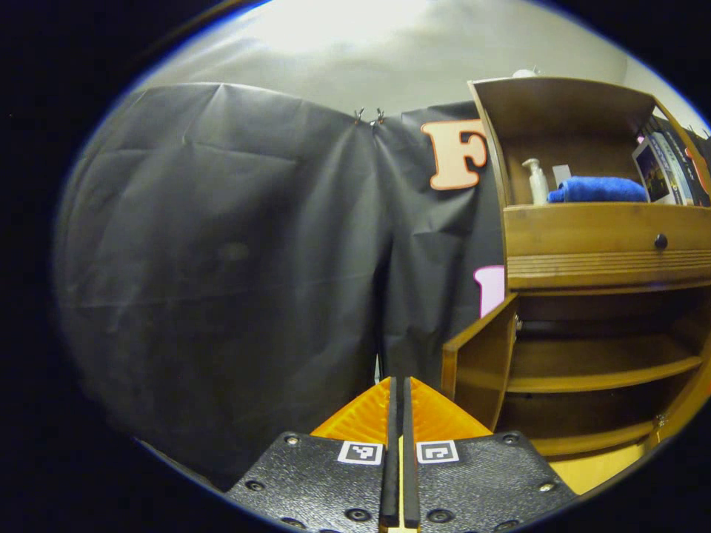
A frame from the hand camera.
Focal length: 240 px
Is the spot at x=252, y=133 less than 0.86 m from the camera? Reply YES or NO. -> YES.
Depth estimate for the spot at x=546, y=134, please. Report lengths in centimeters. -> I'd say 43.8 cm.
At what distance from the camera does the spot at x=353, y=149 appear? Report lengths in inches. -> 29.8 in or so.
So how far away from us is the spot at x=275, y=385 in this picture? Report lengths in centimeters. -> Roughly 49.3 cm from the viewpoint.
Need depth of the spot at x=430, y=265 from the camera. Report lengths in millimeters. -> I'd say 715 mm.
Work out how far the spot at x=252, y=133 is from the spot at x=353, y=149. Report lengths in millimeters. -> Approximately 384 mm.
